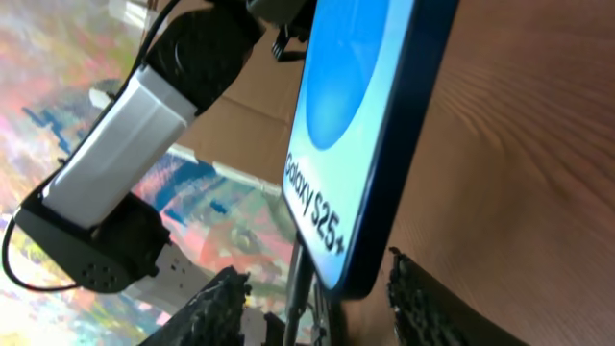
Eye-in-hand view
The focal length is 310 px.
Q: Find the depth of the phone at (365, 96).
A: About 6.8 centimeters from the camera.
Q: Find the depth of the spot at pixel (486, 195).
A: About 36.5 centimeters from the camera.
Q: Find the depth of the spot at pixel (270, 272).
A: About 112.5 centimeters from the camera.
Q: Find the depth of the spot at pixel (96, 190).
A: About 28.0 centimeters from the camera.
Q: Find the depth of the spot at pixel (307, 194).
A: About 9.4 centimeters from the camera.
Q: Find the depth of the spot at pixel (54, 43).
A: About 83.0 centimeters from the camera.
